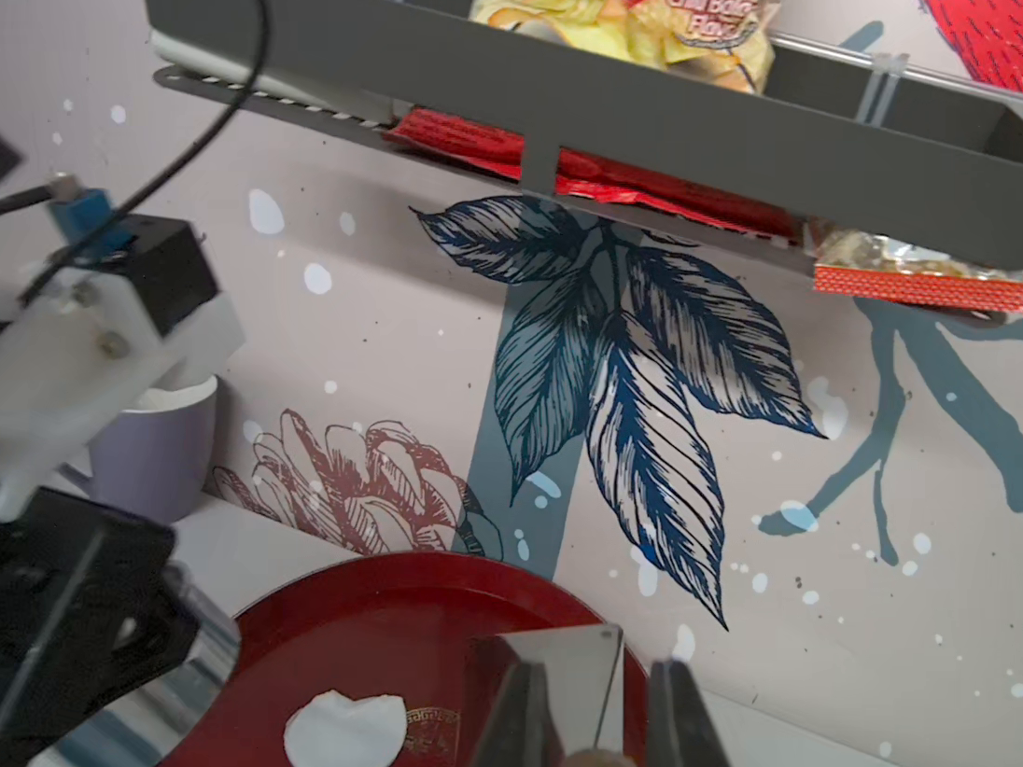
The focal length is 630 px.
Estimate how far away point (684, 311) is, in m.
0.448
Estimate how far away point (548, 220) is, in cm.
45.0
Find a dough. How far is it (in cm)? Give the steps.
Position in the image: (344, 736)
Edges: (285, 734), (402, 743)
Span in pixels = sqrt((402 - 285)^2 + (743 - 734)^2) = 117 px
Real span ≈ 6.8 cm
Depth = focal length * real span / span in pixels = 630 * 6.8 / 117 = 36.6 cm
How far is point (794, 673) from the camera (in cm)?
48.4
